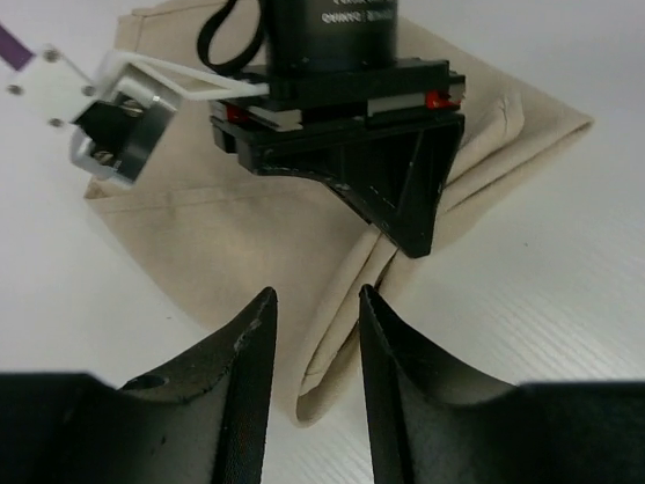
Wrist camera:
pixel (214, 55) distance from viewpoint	0.345 metres
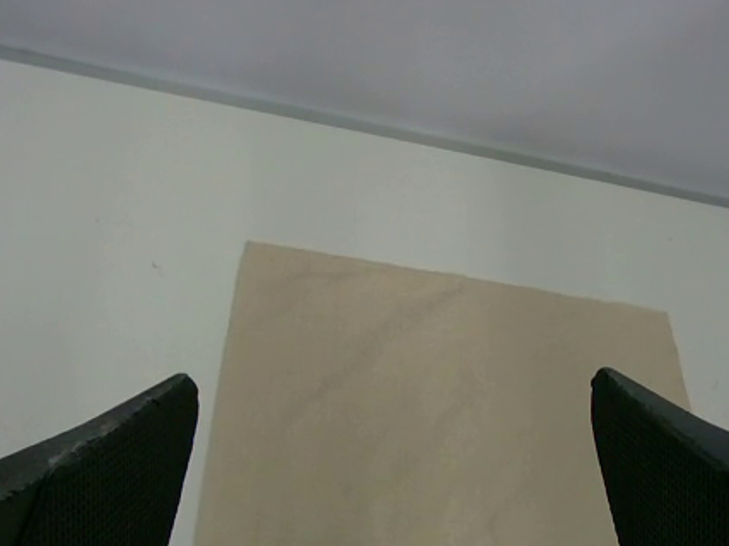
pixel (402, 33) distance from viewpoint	0.734 metres
